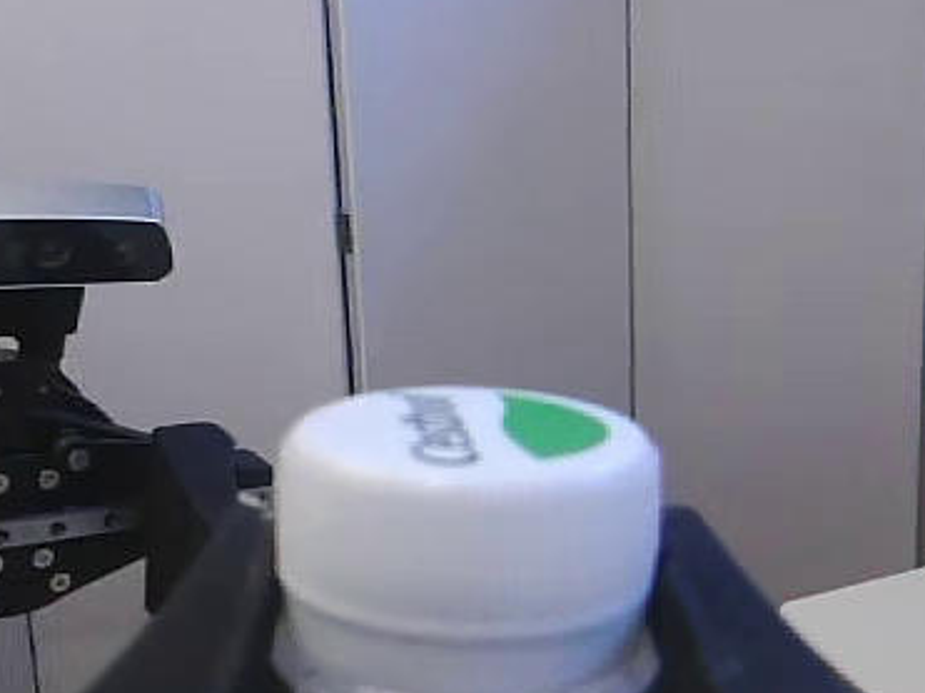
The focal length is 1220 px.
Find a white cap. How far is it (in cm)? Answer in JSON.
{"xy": [467, 552], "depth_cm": 8.9}
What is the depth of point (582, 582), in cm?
9.0
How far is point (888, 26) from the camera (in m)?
1.59
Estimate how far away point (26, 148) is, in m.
1.29
